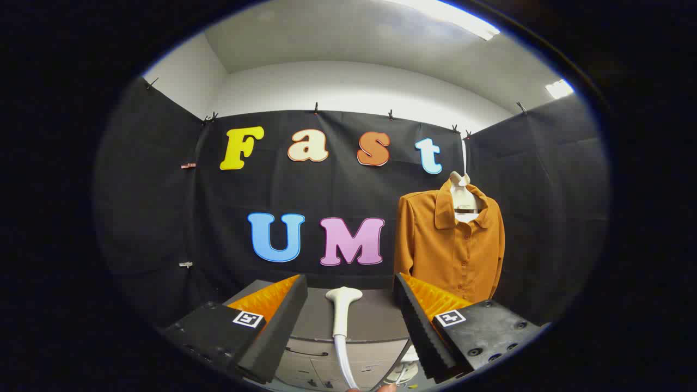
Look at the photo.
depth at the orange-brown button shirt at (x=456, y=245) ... 457 mm.
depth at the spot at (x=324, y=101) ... 1019 mm.
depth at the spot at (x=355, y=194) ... 1002 mm.
